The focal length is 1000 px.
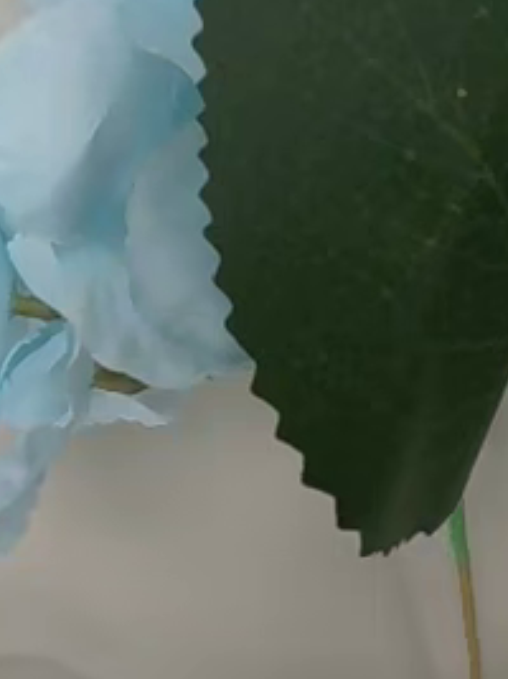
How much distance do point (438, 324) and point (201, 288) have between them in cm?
2.9

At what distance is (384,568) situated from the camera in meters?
0.238

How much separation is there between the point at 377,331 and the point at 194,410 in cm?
11.4

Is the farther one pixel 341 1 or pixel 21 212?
pixel 21 212

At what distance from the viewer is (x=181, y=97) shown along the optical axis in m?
0.128

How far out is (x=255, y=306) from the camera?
0.115m

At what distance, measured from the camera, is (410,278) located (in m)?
0.115

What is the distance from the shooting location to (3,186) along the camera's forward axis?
0.426 ft

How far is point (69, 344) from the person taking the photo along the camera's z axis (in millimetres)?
144

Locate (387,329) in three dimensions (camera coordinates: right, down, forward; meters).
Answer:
(0.016, -0.001, 0.116)

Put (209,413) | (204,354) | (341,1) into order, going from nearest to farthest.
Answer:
1. (341,1)
2. (204,354)
3. (209,413)

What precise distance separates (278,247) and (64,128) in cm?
3.4

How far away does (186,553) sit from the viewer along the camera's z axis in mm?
239

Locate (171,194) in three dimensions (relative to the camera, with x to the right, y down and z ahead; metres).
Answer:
(-0.010, -0.017, 0.120)

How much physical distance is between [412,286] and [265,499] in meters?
0.126

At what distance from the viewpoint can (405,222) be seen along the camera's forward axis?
11.3cm

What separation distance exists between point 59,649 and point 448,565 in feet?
0.320

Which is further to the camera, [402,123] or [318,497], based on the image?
[318,497]

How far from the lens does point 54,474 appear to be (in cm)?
23.3

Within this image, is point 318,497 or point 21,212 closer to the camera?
point 21,212

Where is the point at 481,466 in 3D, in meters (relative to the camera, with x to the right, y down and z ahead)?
(0.052, 0.029, 0.227)

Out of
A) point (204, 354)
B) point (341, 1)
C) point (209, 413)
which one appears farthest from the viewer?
point (209, 413)

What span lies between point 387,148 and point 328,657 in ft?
0.557
